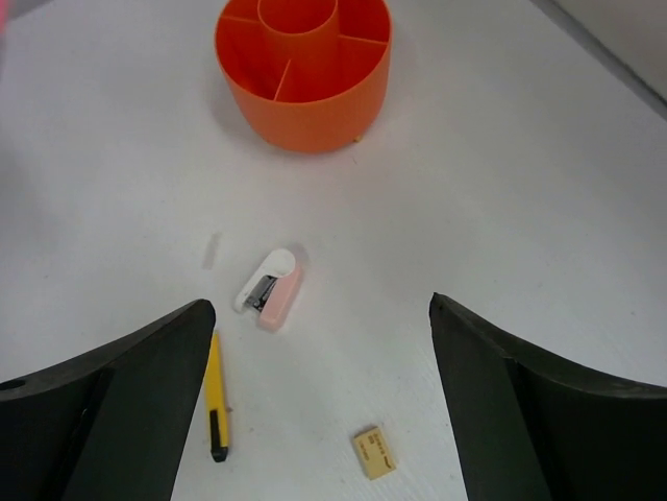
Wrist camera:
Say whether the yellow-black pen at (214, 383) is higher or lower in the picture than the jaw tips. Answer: lower
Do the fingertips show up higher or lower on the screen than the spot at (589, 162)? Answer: lower
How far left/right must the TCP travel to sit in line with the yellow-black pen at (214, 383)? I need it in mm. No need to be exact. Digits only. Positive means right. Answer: -96
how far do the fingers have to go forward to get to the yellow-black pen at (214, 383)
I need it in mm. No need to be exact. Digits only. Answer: 56
